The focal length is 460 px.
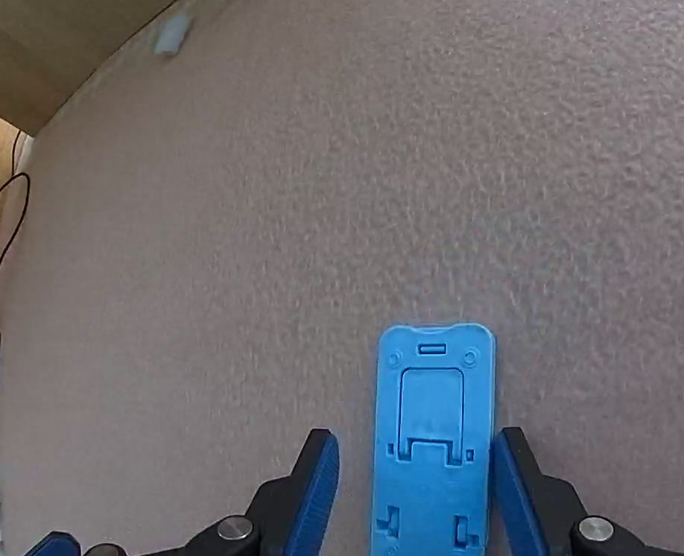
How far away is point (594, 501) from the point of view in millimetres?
103

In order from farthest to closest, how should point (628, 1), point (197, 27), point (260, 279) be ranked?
point (197, 27) → point (260, 279) → point (628, 1)

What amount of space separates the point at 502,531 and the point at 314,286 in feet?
0.354

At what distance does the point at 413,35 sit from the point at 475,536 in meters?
0.187

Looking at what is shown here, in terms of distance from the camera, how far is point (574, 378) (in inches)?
4.51

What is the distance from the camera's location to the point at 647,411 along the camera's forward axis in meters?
0.101

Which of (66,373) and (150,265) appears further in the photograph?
(66,373)

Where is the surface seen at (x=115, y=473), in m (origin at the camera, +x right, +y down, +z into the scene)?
(-0.143, 0.113, 0.238)

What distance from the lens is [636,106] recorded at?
11.7 centimetres

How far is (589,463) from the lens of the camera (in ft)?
0.350

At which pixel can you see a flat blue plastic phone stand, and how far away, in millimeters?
[433, 454], 125 millimeters

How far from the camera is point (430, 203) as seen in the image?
0.499 feet

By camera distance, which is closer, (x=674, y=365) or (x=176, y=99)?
(x=674, y=365)

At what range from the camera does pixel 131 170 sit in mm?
285

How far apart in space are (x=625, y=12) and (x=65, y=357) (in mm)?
391

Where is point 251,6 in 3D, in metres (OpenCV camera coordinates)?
(-0.063, -0.173, 0.253)

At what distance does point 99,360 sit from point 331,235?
19.1 centimetres

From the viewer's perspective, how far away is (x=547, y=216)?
128mm
